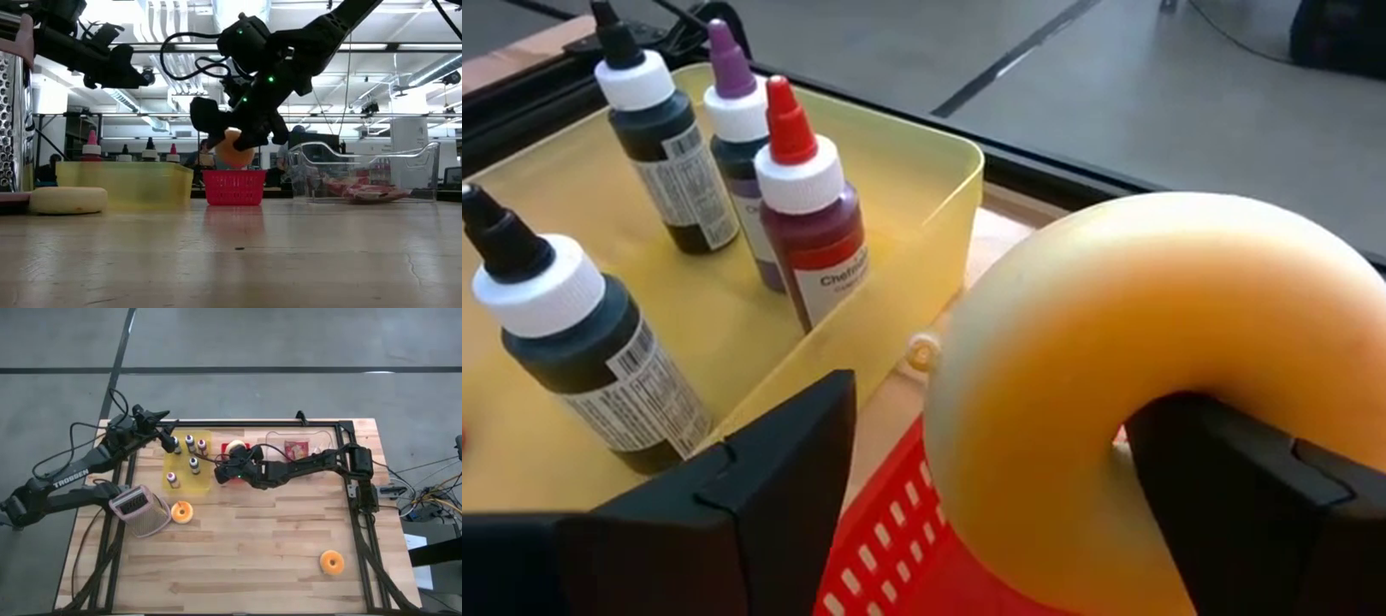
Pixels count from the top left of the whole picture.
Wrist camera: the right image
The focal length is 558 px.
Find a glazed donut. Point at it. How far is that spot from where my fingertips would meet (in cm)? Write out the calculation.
Where the fingertips would meet: at (1006, 398), depth: about 10.9 cm
Glazed donut: at (1159, 342), depth: about 8.1 cm
Ahead = object depth - fingertip depth = 8.1 - 10.9 = -2.8 cm
Right of the fingertips: about 2.0 cm
Down from the fingertips: about -1.3 cm
Straight-line distance = sqrt(ahead^2 + right^2 + down^2) = sqrt((-2.8)^2 + 2.0^2 + (-1.3)^2) = 3.7 cm
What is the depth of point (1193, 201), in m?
0.086
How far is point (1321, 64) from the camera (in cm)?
206.1
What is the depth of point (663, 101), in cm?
23.2
